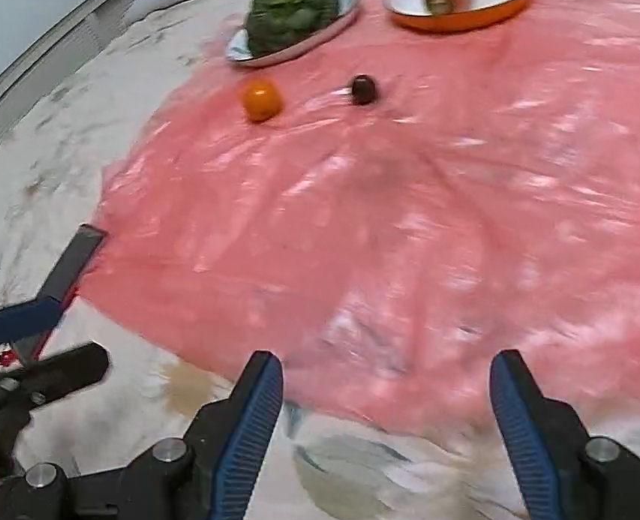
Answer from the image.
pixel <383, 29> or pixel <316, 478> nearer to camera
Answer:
pixel <316, 478>
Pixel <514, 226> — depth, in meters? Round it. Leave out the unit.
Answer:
0.24
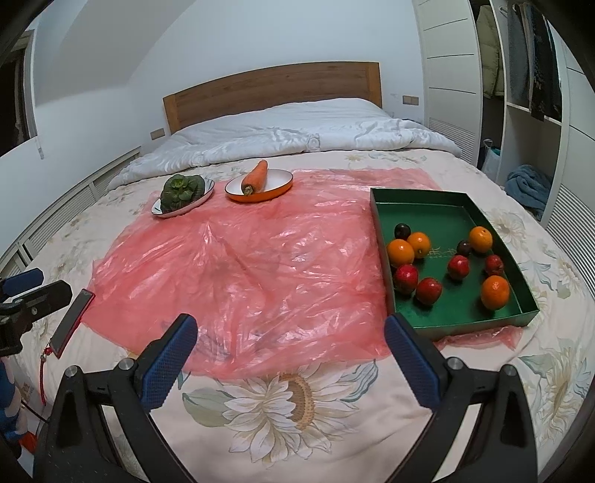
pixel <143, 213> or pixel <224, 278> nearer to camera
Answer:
pixel <224, 278>
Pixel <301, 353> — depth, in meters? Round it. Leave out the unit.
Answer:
0.21
